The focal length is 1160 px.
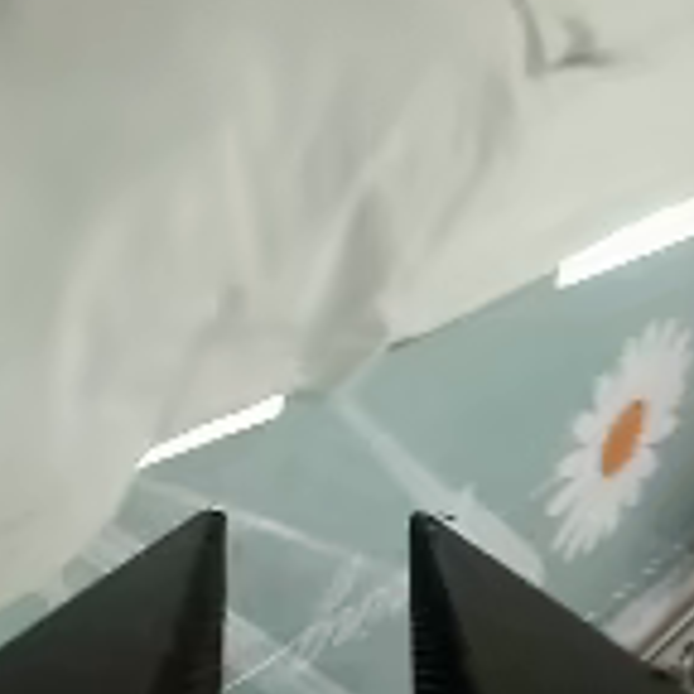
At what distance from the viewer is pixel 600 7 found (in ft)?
1.25

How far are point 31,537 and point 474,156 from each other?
177 millimetres

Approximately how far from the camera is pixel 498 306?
15.96 inches

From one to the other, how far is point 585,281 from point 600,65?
0.296 ft

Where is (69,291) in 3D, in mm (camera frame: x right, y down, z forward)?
(-60, -12, 251)

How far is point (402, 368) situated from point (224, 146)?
12.2 cm

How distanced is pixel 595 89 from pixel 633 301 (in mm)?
121

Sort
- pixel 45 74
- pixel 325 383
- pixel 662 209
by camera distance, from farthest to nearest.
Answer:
pixel 662 209 → pixel 325 383 → pixel 45 74

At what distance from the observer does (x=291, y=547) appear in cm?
35.9

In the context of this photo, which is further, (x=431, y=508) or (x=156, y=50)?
(x=431, y=508)

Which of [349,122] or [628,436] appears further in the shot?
[628,436]

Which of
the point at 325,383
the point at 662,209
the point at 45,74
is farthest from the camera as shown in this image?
the point at 662,209

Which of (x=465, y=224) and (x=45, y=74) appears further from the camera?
(x=465, y=224)

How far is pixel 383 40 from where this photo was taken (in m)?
0.30

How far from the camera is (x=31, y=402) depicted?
255 millimetres

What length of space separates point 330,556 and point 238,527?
0.178ft

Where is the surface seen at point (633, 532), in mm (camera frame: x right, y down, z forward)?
(148, 96, 598)

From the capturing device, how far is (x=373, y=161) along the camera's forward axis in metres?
0.32

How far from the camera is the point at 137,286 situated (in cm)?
26.6

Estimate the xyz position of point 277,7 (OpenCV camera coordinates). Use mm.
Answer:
(-16, -79, 270)

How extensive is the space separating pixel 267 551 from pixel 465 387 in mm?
100

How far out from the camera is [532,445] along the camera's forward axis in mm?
468

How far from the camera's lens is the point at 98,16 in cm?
23.2
